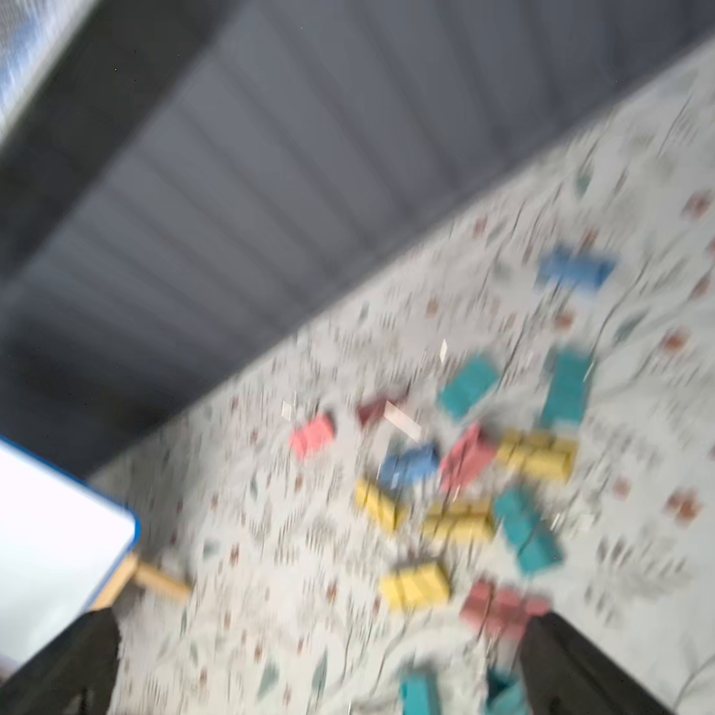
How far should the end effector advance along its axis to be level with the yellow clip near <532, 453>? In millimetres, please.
212 mm
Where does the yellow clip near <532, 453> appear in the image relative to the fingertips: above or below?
above
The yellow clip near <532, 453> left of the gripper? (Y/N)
N
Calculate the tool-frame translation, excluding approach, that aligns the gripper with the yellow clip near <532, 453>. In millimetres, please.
right 155 mm, down 102 mm
